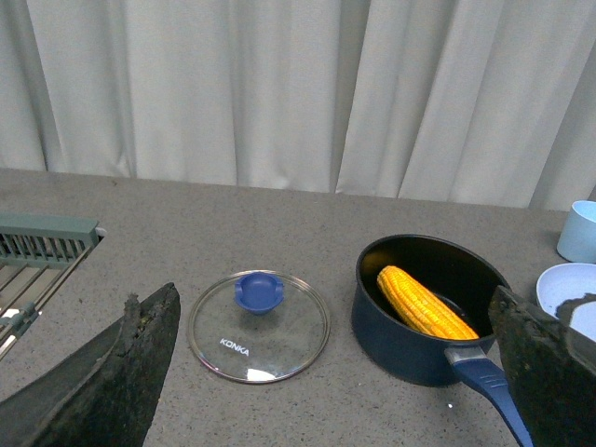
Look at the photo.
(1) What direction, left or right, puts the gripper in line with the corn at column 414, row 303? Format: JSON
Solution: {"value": "right"}
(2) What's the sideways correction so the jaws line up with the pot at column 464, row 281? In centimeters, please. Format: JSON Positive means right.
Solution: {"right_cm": 19.8}
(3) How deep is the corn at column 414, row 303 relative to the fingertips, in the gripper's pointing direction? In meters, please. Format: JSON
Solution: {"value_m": 0.233}
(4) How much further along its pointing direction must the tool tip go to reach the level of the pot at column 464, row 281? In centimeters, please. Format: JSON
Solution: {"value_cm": 28.8}
